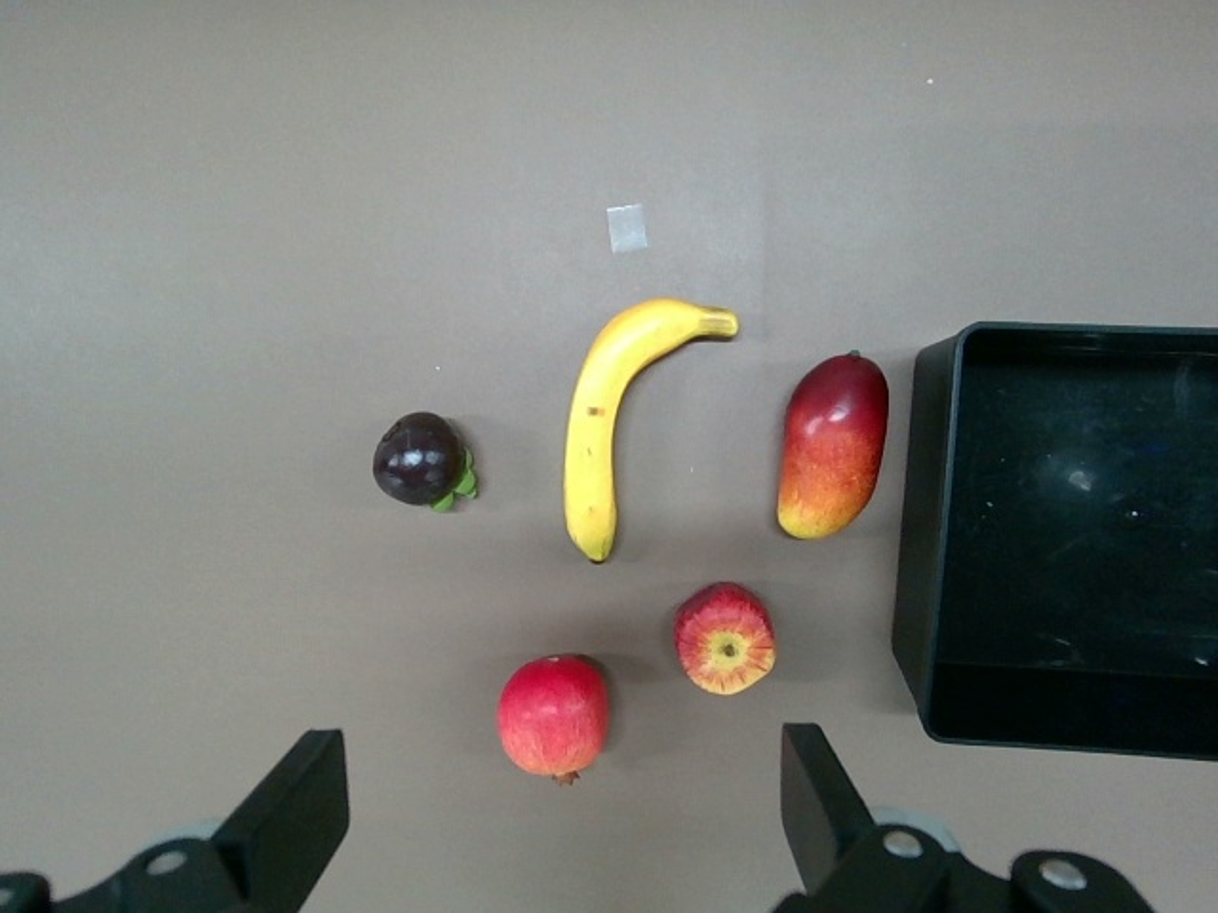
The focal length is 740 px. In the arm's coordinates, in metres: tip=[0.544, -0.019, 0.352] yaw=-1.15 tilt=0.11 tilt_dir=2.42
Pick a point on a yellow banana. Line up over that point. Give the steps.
Yellow banana: at (653, 328)
Going straight down, the gripper lands at: (650, 485)
Offset right in the image ≈ 0.006 m
Offset up in the image ≈ 0.107 m
Image right, in the arm's axes = (cos(yaw), sin(yaw)) = (cos(-1.15), sin(-1.15)) = (0.408, -0.913)
Image up, in the arm's axes = (-sin(yaw), cos(yaw)) = (0.913, 0.408)
Move = offset right × image right + offset up × image up = 0.006 × (0.408, -0.913) + 0.107 × (0.913, 0.408) = (0.100, 0.038) m
Goal = tip + move = (0.544, -0.019) + (0.100, 0.038) = (0.644, 0.019) m
Distance to move = √(0.100² + 0.038²) = 0.107 m
Lined up to begin with (within 0.02 m)? 0.107 ≥ 0.02, so no
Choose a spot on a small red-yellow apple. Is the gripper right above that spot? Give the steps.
Small red-yellow apple: at (720, 628)
Going straight down, the gripper lands at: (650, 485)
Offset right in the image ≈ 0.046 m
Offset up in the image ≈ -0.082 m
Image right, in the arm's axes = (cos(yaw), sin(yaw)) = (cos(-1.15), sin(-1.15)) = (0.408, -0.913)
Image up, in the arm's axes = (-sin(yaw), cos(yaw)) = (0.913, 0.408)
Move = offset right × image right + offset up × image up = 0.046 × (0.408, -0.913) + (-0.082) × (0.913, 0.408) = (-0.056, -0.075) m
Goal = tip + move = (0.544, -0.019) + (-0.056, -0.075) = (0.488, -0.094) m
Distance to move = √((-0.056)² + (-0.075)²) = 0.094 m
Lined up (within 0.02 m)? 0.094 ≥ 0.02, so no
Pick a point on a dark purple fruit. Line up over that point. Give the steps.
Dark purple fruit: at (421, 465)
Going straight down, the gripper lands at: (650, 485)
Offset right in the image ≈ -0.143 m
Offset up in the image ≈ 0.023 m
Image right, in the arm's axes = (cos(yaw), sin(yaw)) = (cos(-1.15), sin(-1.15)) = (0.408, -0.913)
Image up, in the arm's axes = (-sin(yaw), cos(yaw)) = (0.913, 0.408)
Move = offset right × image right + offset up × image up = -0.143 × (0.408, -0.913) + 0.023 × (0.913, 0.408) = (-0.037, 0.140) m
Goal = tip + move = (0.544, -0.019) + (-0.037, 0.140) = (0.507, 0.121) m
Distance to move = √((-0.037)² + 0.140²) = 0.145 m
Lined up to begin with (within 0.02 m)? 0.145 ≥ 0.02, so no
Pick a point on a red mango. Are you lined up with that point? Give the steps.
Red mango: at (834, 432)
Going straight down, the gripper lands at: (650, 485)
Offset right in the image ≈ 0.116 m
Offset up in the image ≈ 0.040 m
Image right, in the arm's axes = (cos(yaw), sin(yaw)) = (cos(-1.15), sin(-1.15)) = (0.408, -0.913)
Image up, in the arm's axes = (-sin(yaw), cos(yaw)) = (0.913, 0.408)
Move = offset right × image right + offset up × image up = 0.116 × (0.408, -0.913) + 0.040 × (0.913, 0.408) = (0.084, -0.090) m
Goal = tip + move = (0.544, -0.019) + (0.084, -0.090) = (0.628, -0.109) m
Distance to move = √(0.084² + (-0.090)²) = 0.123 m
Lined up (within 0.02 m)? 0.123 ≥ 0.02, so no
